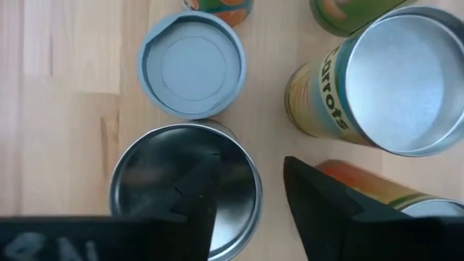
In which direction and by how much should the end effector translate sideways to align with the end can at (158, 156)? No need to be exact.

About 4 cm left.

